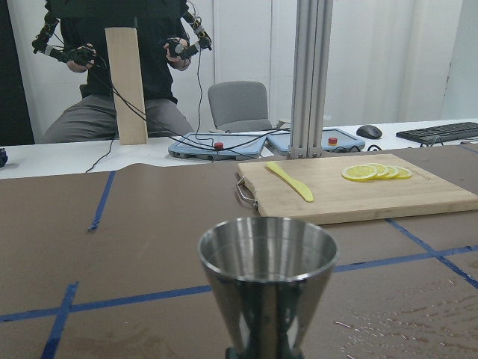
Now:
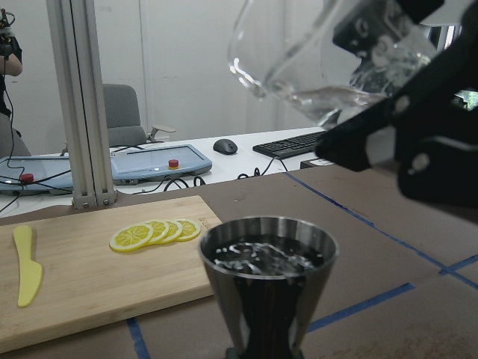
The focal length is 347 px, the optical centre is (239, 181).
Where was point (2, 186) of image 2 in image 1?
[200, 151]
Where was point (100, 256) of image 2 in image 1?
[341, 182]
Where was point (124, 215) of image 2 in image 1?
[338, 161]
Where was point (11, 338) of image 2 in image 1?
[315, 216]
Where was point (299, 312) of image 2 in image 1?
on the gripper
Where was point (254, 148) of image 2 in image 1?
[397, 134]
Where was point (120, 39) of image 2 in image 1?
[252, 41]
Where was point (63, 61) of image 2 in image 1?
[306, 38]
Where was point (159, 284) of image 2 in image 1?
[403, 199]
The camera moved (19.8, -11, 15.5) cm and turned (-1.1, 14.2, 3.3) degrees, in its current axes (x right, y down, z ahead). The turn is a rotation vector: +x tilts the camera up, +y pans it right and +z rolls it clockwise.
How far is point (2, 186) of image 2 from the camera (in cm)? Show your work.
Match in image 1: (200, 151)
Lens distortion: small
Without the rotation = (200, 151) rotated by (1.1, -14.2, -3.3) degrees = (106, 147)
Shift in x = 106 - 2 = 104 px
Pixels from centre = 106 - 239 = -133 px
Depth = (focal length × move right - pixels from centre × move ahead) / shift = (347 × 19.8 - (-133) × 15.5) / 104 = (6870.6 - (-2061.5)) / 104 = 8932.1 / 104 = 85.9 cm
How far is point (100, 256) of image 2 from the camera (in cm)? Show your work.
Match in image 1: (341, 182)
Lens distortion: small
Without the rotation = (341, 182) rotated by (1.1, -14.2, -3.3) degrees = (252, 172)
Shift in x = 252 - 100 = 152 px
Pixels from centre = 252 - 239 = 13 px
Depth = (focal length × move right - pixels from centre × move ahead) / shift = (347 × 19.8 - 13 × 15.5) / 152 = (6870.6 - 201.5) / 152 = 6669.1 / 152 = 43.9 cm
